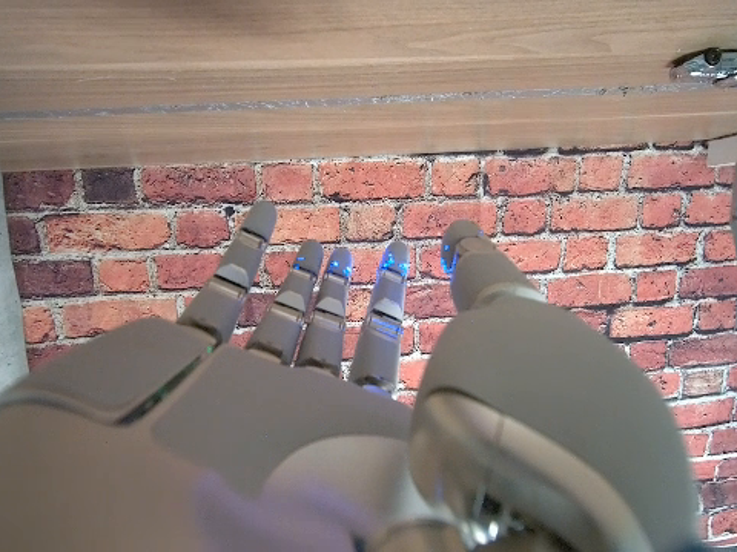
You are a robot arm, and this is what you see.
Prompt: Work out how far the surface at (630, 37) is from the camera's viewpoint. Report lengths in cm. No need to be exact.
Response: 26

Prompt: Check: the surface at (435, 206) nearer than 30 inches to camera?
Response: yes

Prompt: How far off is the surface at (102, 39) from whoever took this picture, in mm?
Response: 200

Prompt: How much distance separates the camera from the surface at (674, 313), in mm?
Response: 741

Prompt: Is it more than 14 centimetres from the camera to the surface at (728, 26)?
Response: yes

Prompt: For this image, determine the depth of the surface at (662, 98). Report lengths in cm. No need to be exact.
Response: 40

